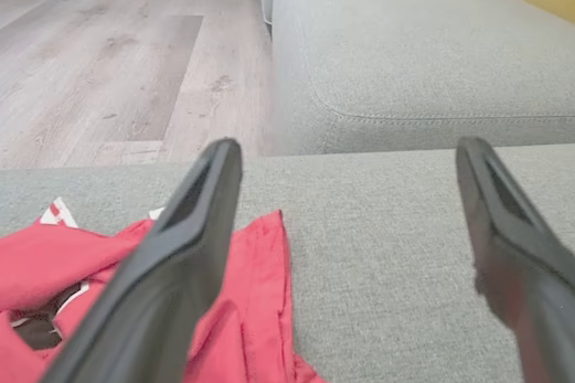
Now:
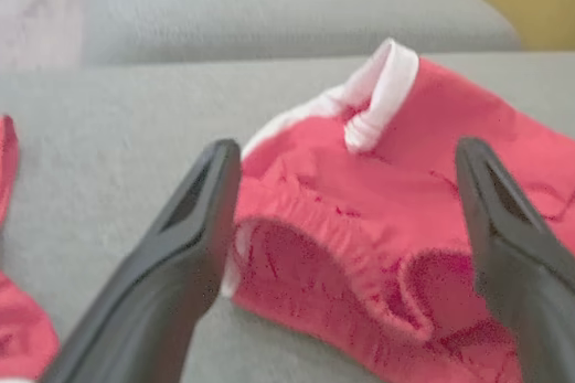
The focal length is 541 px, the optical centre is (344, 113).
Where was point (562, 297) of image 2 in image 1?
on the gripper
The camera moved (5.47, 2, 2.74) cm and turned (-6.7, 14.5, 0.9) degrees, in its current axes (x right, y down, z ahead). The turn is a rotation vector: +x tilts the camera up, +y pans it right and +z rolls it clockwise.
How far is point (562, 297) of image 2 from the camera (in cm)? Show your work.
Same point in image 1: it moves with the camera, so can't triangulate
Estimated depth: about 7.3 cm
